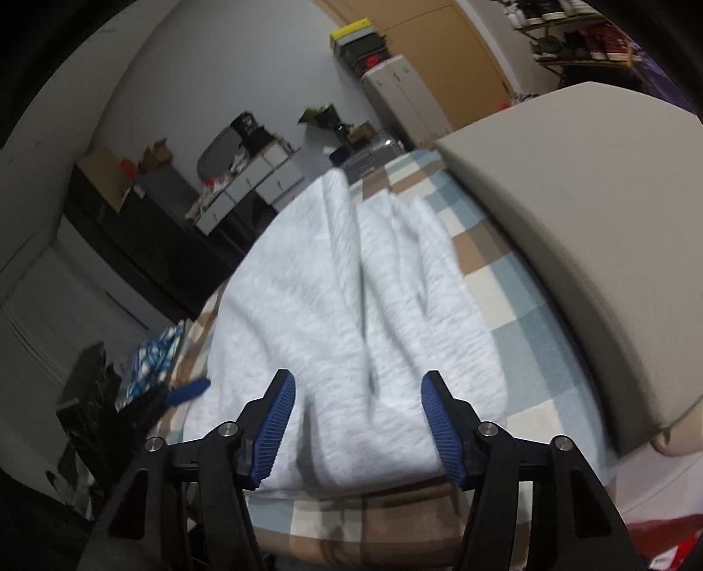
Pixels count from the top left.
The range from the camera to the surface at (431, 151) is 50.0 centimetres.
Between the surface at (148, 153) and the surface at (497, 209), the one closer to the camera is the surface at (497, 209).
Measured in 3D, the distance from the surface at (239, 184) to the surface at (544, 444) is 194.7 centimetres.
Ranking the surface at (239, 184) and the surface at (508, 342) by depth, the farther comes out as the surface at (239, 184).
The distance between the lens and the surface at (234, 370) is 20.6 centimetres.
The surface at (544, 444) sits 6.6 centimetres from the camera.
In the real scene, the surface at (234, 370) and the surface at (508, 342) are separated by 21.6 centimetres, point to point.
